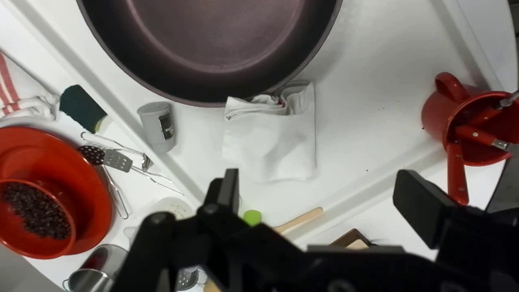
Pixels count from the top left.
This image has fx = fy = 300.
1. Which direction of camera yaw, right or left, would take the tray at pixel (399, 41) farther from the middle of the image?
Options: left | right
left
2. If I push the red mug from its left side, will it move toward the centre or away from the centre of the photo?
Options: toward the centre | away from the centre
away from the centre
